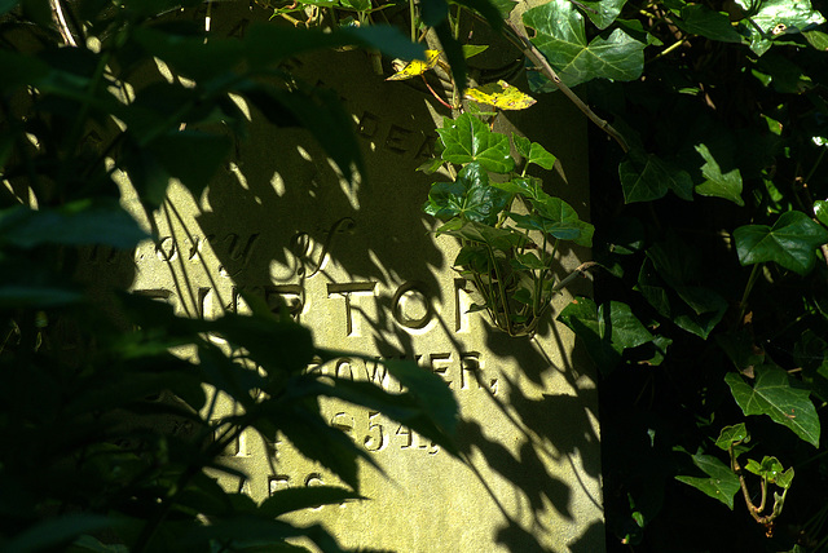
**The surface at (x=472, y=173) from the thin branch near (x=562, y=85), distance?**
108 mm.

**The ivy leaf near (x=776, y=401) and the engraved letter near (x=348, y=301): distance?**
403 mm.

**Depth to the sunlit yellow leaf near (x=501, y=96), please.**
1036 mm.

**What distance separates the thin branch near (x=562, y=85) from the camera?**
1017 mm.

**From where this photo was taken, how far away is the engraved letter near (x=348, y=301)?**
1097 mm.

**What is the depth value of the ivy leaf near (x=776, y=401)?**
1082 mm.

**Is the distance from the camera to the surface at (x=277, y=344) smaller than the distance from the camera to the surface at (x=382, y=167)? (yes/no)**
Yes.

